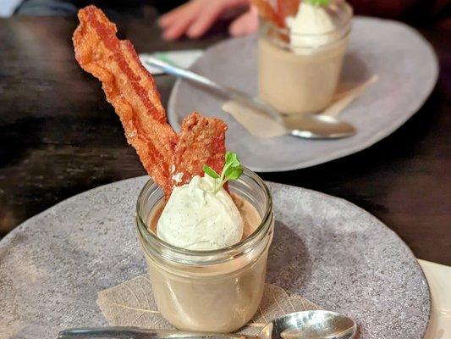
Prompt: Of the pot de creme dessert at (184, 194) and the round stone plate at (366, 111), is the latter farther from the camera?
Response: yes

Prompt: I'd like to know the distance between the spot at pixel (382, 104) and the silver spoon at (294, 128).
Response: about 7.8 cm

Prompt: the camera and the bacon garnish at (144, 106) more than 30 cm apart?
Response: yes

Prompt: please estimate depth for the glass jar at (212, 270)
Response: about 49.1 cm

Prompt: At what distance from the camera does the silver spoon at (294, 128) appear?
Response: about 70.8 cm

